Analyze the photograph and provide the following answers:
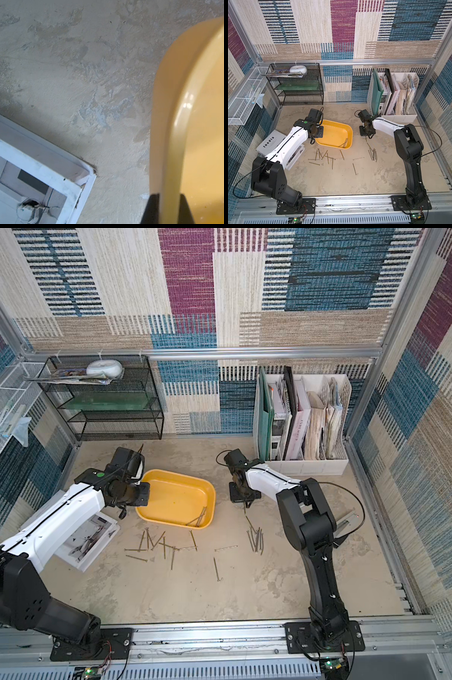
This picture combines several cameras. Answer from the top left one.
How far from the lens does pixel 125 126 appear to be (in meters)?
0.244

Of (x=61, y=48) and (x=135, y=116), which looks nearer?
(x=135, y=116)

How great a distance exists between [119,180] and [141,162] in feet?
0.108

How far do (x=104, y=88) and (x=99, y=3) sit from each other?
9.7cm

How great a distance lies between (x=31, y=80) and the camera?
280 millimetres

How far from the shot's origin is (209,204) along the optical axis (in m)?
0.156

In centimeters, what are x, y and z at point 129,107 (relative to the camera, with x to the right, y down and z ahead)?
(2.1, -0.5, 24.2)

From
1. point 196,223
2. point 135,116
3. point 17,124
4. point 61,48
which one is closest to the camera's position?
point 196,223

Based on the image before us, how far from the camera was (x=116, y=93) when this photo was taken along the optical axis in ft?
0.807

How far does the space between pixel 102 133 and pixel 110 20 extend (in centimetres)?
12.7

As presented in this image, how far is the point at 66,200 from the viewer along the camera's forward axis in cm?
22.4

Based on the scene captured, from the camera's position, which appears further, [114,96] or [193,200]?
[114,96]

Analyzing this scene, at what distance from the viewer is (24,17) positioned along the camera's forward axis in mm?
280

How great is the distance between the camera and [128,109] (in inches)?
9.54

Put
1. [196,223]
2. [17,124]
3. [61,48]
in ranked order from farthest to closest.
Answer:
1. [17,124]
2. [61,48]
3. [196,223]

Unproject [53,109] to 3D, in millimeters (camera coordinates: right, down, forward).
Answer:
(-66, -5, 273)

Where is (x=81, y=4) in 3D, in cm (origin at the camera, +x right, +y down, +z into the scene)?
(-3.6, -12.3, 25.5)

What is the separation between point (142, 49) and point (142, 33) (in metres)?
0.018

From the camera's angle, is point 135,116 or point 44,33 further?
point 44,33

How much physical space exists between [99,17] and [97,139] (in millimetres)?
137

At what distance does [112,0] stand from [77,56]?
7.6cm

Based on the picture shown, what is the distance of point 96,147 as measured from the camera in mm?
257

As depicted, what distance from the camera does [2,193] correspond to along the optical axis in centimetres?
24.8
